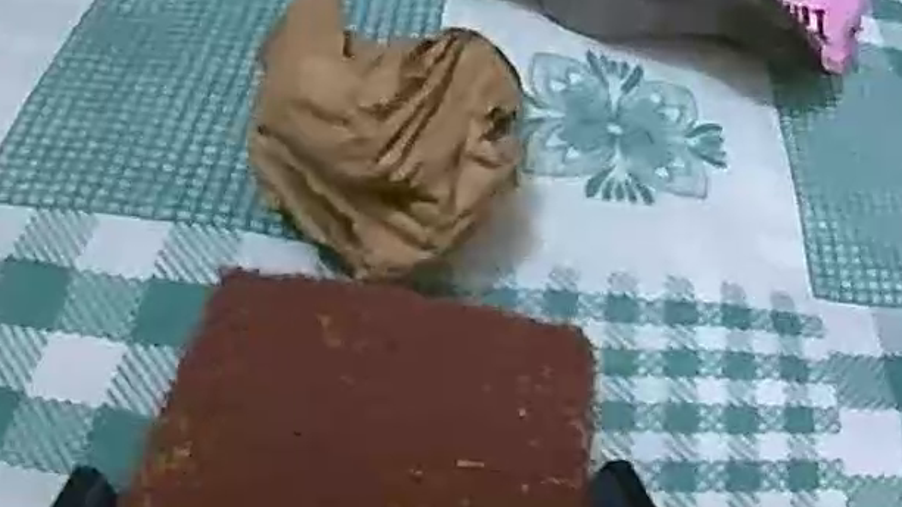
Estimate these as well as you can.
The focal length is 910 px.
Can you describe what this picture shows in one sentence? A reddish-brown block sits between dark gripper tips at the bottom, with a crumpled brown item and a partly visible grey and pink object beyond it on a green and white patterned tablecloth.
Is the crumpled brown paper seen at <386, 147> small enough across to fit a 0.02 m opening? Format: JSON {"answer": false}
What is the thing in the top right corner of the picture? It is a partly visible object with a dark grey, curved body and a pink end with dark markings.
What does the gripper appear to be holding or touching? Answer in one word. Block
